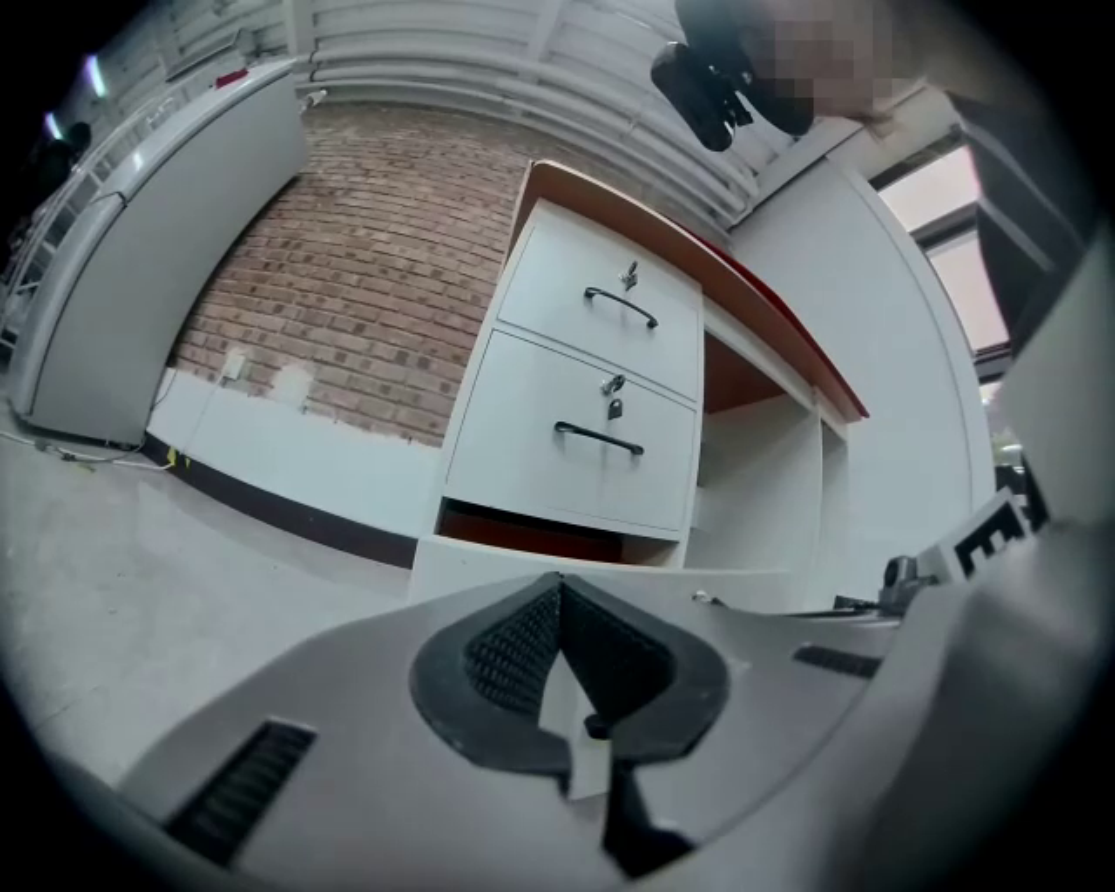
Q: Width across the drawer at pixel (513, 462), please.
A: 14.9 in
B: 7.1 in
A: B
